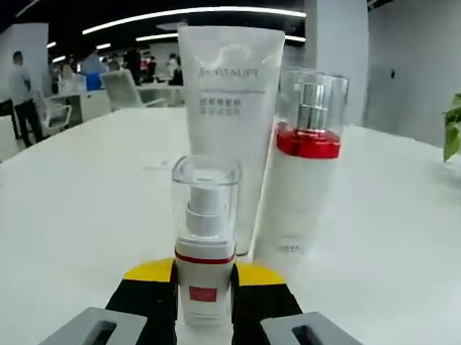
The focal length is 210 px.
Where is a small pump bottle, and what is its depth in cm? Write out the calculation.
Position in the image: (206, 239)
Opposite edges: (175, 240), (235, 244)
Apparent span = √((235 - 175)² + (244 - 240)²) = 60 px
Actual span ≈ 2.7 cm
Distance from the camera = focal length × actual span / apparent span = 210 × 2.7 / 60 = 9.4 cm
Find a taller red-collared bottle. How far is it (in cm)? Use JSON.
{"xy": [303, 163], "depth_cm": 10.7}
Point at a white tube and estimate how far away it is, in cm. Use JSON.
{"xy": [231, 112], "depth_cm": 11.1}
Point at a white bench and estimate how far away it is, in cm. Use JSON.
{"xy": [56, 214], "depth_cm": 23.5}
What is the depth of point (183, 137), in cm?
53.1
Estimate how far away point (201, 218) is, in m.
0.09
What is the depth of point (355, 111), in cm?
210.0
